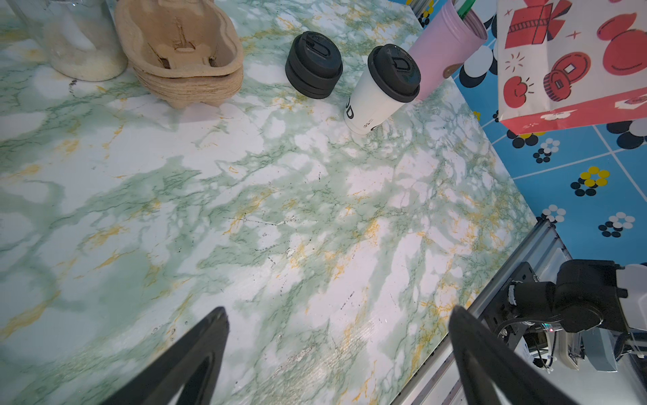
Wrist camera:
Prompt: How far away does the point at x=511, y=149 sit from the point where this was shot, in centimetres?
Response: Approx. 65.0 centimetres

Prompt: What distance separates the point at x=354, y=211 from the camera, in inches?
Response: Approx. 13.6 inches

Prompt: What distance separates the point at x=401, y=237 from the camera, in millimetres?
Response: Approx. 368 millimetres

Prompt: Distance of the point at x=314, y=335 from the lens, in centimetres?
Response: Approx. 25.9 centimetres

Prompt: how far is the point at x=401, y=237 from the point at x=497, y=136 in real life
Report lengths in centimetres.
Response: Approx. 51.6 centimetres

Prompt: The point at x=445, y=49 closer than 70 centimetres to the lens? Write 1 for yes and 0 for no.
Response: 1

